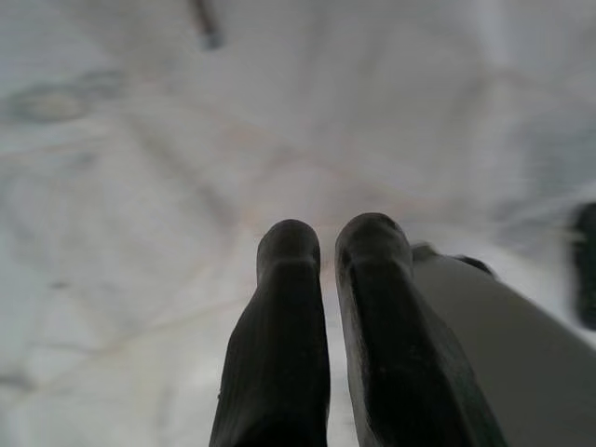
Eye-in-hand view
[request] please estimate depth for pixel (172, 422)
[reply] 69.1 cm
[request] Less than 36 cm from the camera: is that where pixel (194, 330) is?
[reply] no
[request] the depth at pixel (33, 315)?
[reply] 76.8 cm
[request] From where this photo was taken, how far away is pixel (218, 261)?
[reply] 63.4 cm
